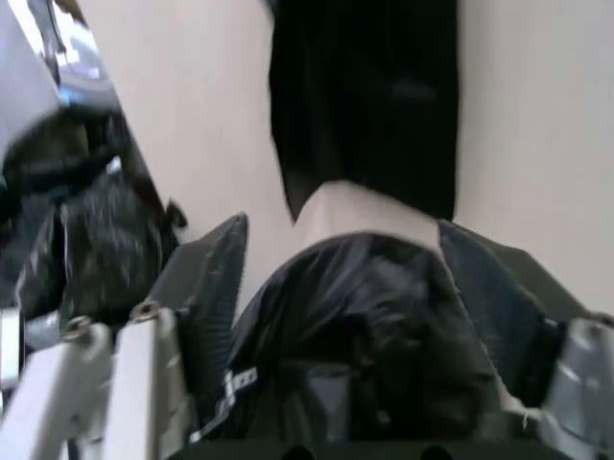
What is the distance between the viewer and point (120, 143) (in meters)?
0.956

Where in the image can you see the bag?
(365, 356)

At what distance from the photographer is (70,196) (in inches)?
28.25

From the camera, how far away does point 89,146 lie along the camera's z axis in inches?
35.81

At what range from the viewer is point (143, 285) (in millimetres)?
686

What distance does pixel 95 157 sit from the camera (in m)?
0.867
